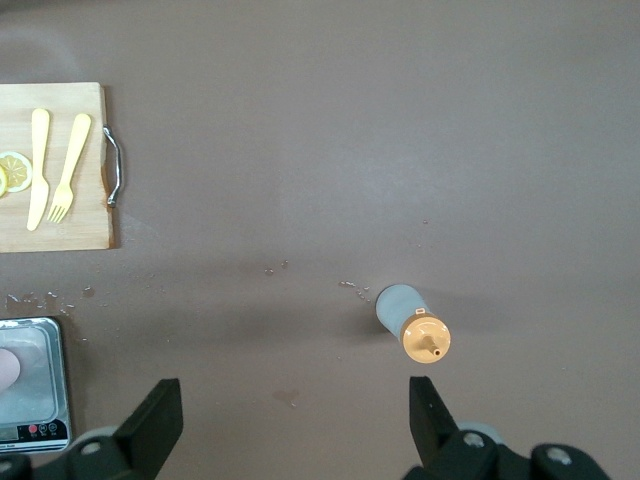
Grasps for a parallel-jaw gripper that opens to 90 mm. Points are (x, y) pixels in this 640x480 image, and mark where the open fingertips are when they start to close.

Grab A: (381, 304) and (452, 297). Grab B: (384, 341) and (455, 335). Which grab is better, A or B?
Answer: B

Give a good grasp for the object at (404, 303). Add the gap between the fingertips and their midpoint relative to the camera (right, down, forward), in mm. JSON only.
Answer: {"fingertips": [[393, 349], [442, 310]], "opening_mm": 73, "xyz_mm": [112, 103, 453]}

